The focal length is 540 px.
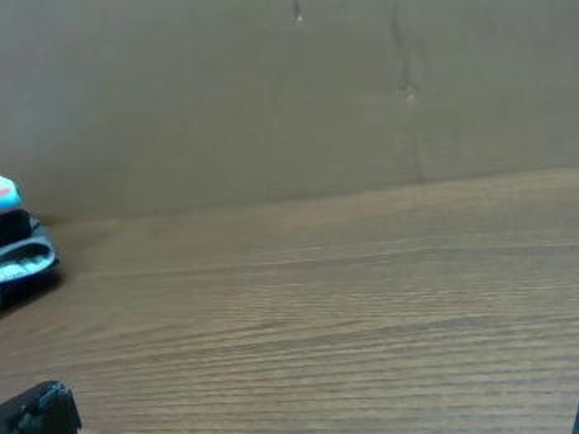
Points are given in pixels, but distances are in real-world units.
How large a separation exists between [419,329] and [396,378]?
0.05 meters

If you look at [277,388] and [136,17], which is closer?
[277,388]

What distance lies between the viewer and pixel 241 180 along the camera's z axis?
0.70m

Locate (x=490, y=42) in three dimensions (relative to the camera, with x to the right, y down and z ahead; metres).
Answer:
(0.206, -0.179, 0.533)

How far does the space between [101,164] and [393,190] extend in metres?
0.40

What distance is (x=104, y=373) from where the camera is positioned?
45.9 centimetres

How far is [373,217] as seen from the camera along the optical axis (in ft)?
1.93

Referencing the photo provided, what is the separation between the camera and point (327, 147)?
641 millimetres

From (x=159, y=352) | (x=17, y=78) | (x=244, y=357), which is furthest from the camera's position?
(x=17, y=78)

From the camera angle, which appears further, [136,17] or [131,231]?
[131,231]

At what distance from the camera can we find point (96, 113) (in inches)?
28.17

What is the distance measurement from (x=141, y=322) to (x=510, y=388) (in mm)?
340

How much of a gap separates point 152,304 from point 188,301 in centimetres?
4.1

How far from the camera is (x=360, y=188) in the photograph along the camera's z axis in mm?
654

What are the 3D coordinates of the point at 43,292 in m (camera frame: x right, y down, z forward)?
(-0.283, 0.088, 0.638)

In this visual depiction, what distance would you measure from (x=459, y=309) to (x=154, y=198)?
0.48 metres

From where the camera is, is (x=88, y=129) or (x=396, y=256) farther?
(x=88, y=129)

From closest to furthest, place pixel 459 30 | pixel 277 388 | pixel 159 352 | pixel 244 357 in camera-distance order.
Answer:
1. pixel 277 388
2. pixel 244 357
3. pixel 159 352
4. pixel 459 30

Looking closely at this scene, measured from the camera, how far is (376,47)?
569mm

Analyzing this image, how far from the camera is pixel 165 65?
0.65 m

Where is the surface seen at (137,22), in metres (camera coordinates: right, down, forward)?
(-0.176, -0.228, 0.636)

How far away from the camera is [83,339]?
20.47 inches

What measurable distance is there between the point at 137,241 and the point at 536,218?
482mm
